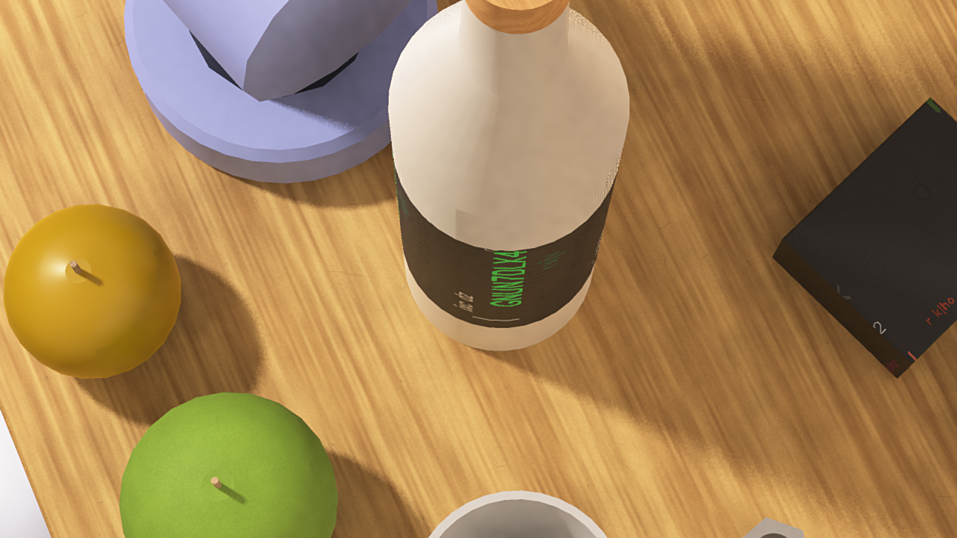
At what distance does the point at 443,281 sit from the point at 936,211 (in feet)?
0.67

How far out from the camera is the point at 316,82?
799mm

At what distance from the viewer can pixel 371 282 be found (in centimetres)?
82.1

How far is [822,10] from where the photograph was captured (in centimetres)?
85.3

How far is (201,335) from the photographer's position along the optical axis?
2.674 ft

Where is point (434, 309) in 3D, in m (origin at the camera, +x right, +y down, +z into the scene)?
(-0.017, 0.016, 0.790)

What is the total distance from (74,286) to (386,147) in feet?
0.49

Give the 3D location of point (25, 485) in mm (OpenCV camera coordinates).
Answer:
(-327, 156, 1480)

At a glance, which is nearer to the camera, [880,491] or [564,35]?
[564,35]

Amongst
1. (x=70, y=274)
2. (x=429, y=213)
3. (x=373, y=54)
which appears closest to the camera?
(x=429, y=213)

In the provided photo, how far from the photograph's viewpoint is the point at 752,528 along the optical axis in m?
0.80

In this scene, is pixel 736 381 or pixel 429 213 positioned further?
pixel 736 381

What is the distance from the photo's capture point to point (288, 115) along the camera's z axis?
802 millimetres

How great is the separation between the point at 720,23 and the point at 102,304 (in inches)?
11.09

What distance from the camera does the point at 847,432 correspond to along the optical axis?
80.7 centimetres

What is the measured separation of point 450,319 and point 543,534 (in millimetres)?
92

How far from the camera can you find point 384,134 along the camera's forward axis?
0.82m
